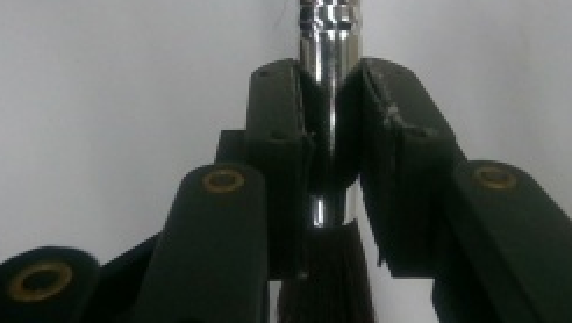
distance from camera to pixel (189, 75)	7 inches.
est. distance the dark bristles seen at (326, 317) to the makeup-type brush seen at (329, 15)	2 inches.
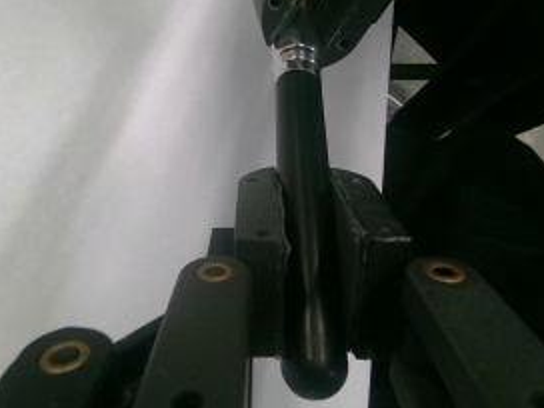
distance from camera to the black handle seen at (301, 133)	4 inches.
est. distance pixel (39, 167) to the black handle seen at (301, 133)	3 inches.
